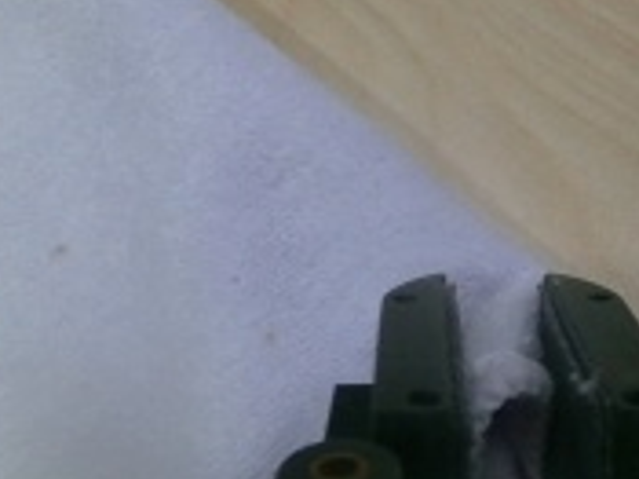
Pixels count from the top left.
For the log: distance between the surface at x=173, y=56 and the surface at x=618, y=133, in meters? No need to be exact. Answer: 0.09 metres
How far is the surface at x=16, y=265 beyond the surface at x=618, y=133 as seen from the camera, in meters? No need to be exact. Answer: 0.03 metres
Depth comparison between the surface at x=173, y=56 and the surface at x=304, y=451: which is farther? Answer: the surface at x=173, y=56
